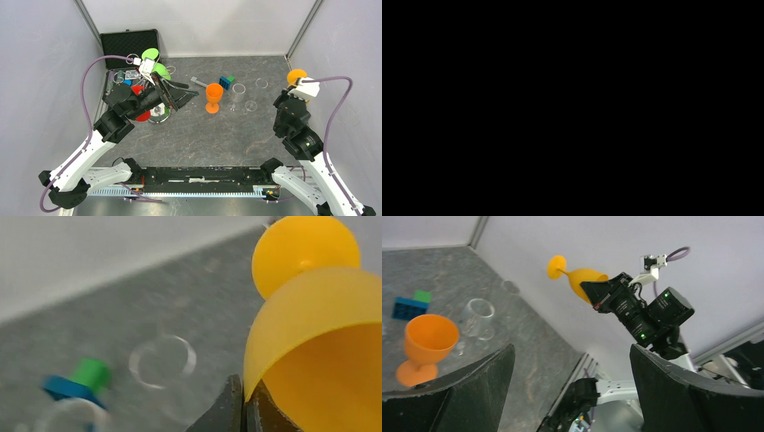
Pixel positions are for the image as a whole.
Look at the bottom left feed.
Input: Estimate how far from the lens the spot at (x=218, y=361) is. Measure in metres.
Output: 0.572 m
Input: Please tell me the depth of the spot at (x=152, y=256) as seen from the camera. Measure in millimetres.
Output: 747 mm
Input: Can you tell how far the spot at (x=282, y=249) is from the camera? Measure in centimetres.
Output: 24.3 cm
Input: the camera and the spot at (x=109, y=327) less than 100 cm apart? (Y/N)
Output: Y
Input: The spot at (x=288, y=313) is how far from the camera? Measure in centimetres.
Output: 12.6 cm
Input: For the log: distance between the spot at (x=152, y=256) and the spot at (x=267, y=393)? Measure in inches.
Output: 25.7 in
